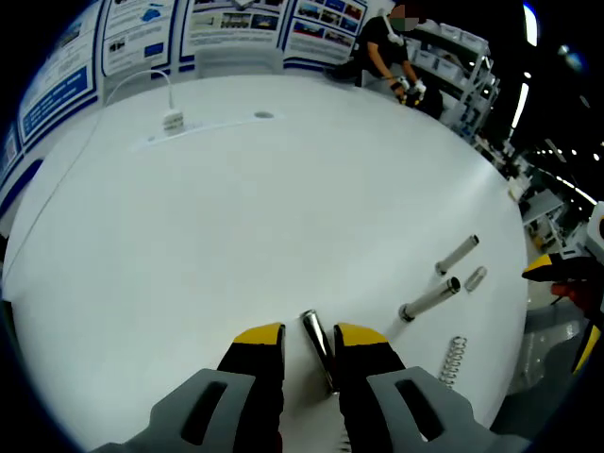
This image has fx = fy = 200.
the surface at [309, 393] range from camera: 97 millimetres
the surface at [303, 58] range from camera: 1599 millimetres
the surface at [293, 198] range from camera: 201 millimetres
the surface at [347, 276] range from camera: 157 millimetres
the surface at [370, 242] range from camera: 185 millimetres
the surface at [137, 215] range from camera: 145 millimetres
